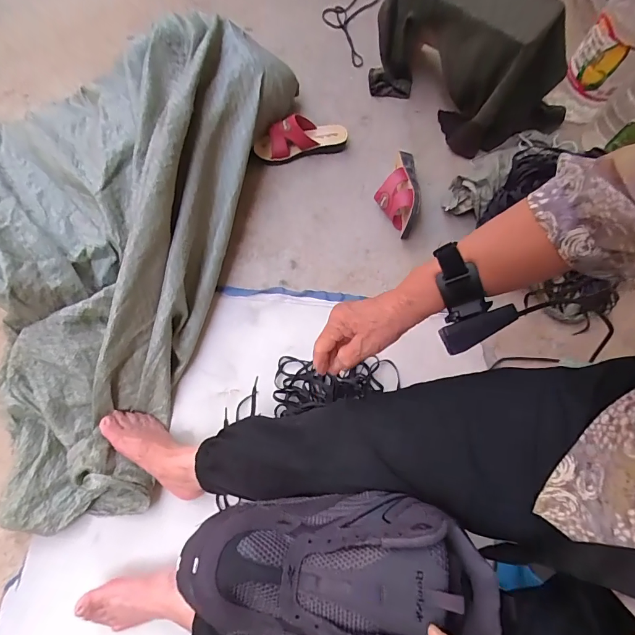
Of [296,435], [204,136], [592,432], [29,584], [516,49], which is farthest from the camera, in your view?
[516,49]

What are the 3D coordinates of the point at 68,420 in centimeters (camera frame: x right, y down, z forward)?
(-42.7, 17.6, 64.5)

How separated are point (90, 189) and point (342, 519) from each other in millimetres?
722

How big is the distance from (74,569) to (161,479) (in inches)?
8.23

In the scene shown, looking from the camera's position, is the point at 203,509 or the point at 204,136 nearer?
the point at 203,509

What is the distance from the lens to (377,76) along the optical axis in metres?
1.040

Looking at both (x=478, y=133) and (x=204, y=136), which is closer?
(x=204, y=136)

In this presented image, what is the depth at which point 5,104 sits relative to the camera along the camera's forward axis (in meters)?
1.045

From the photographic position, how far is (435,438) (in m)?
0.349

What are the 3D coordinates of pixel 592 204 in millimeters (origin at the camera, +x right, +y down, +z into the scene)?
(198, -82, 272)

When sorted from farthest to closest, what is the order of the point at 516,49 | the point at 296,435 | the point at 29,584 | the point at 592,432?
the point at 516,49 > the point at 29,584 > the point at 296,435 > the point at 592,432

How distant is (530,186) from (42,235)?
0.990 m

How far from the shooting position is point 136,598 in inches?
21.78

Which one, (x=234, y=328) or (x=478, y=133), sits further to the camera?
(x=478, y=133)

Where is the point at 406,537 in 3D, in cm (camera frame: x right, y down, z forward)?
(7.0, 17.5, 29.9)

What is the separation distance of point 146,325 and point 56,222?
0.263 meters

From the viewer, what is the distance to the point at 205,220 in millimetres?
747

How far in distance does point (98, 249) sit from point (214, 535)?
22.84 inches

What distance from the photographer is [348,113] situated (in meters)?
1.048

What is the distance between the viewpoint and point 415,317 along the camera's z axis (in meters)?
0.363

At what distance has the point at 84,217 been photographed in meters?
0.719

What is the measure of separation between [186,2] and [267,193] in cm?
79.5

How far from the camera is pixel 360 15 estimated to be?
1.179 m
